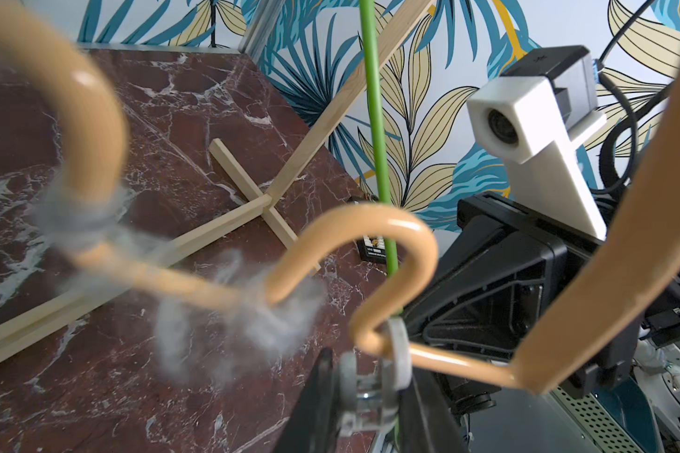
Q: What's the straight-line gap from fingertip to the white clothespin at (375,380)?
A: 14 mm
